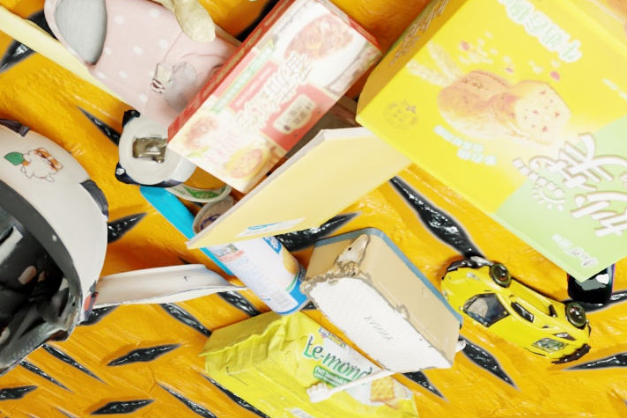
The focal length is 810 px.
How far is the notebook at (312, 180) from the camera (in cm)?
64.3
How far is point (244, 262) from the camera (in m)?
0.762
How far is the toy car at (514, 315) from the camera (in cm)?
76.0
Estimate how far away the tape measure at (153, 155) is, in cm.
68.6
